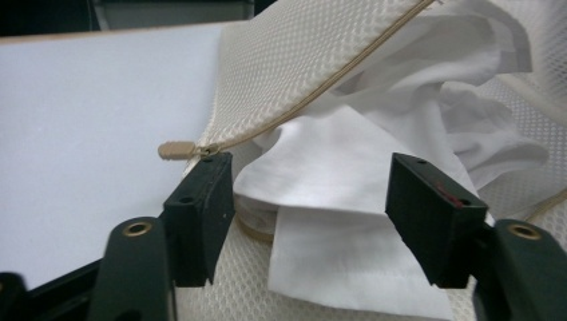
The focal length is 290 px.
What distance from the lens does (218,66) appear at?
12.77 inches

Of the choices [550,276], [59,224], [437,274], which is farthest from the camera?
[59,224]

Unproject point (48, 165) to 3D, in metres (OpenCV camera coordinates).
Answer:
(-0.153, 0.003, 0.187)

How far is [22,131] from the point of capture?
208 mm

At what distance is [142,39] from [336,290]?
37.3cm

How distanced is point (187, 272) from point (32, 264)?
4.81 inches

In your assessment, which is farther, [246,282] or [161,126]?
[161,126]

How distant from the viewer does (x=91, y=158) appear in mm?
196

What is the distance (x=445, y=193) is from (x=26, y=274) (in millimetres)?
178

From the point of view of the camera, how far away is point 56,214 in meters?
0.160

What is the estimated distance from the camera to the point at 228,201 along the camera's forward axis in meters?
0.088

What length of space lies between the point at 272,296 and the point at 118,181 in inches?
4.77

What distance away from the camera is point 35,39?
32.7 centimetres

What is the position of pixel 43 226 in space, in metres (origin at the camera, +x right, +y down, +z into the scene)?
(-0.129, 0.035, 0.154)

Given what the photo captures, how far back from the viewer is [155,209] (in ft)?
0.559

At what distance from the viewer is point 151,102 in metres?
0.254

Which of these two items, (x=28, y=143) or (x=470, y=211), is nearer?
(x=470, y=211)
